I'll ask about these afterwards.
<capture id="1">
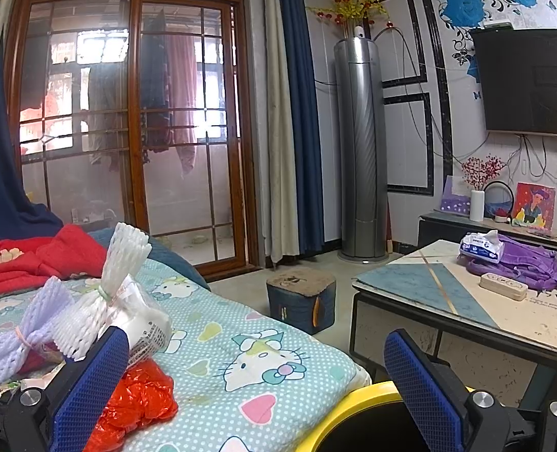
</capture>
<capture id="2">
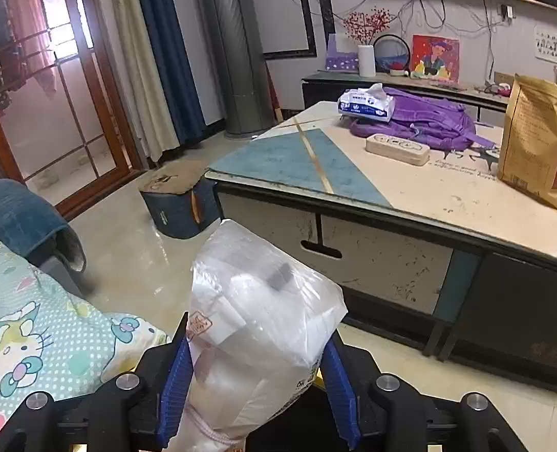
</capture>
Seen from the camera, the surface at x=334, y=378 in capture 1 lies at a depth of 0.3 meters.
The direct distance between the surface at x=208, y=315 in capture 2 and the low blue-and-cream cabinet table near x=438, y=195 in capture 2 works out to 0.6 meters.
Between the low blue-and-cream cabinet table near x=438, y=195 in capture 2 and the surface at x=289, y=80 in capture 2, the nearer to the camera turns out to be the low blue-and-cream cabinet table near x=438, y=195 in capture 2.
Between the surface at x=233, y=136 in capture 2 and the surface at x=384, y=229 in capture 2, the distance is 1.9 meters.
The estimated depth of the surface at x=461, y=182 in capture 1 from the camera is 2.0 meters.
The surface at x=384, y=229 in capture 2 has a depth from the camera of 0.6 meters.
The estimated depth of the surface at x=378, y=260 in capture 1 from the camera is 2.4 meters.
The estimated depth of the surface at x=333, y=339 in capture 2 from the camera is 0.1 meters.
